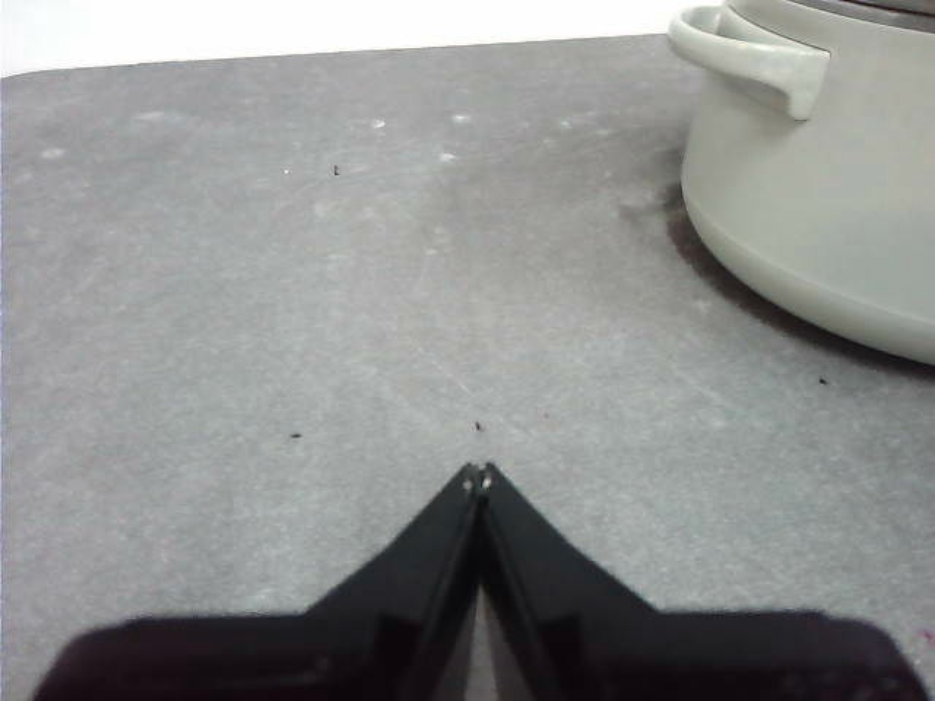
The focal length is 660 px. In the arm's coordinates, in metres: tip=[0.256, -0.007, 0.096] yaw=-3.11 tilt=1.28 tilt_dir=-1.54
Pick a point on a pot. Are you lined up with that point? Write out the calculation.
Pot: pixel (818, 175)
Where the gripper would land if lowered vertically: (485, 696)
Gap right in the image ≈ 0.130 m
Gap up in the image ≈ 0.152 m
Image right, in the arm's axes = (cos(yaw), sin(yaw)) = (cos(-3.11), sin(-3.11)) = (-1.000, -0.032)
Image up, in the arm's axes = (-sin(yaw), cos(yaw)) = (0.032, -1.000)
Move = gap right × image right + gap up × image up = 0.130 × (-1.000, -0.032) + 0.152 × (0.032, -1.000) = (-0.125, -0.156) m
New position = tip + move = (0.256, -0.007) + (-0.125, -0.156) = (0.131, -0.163) m
Distance to move = √((-0.125)² + (-0.156)²) = 0.200 m
Lined up (within 0.02 m)? 0.200 ≥ 0.02, so no
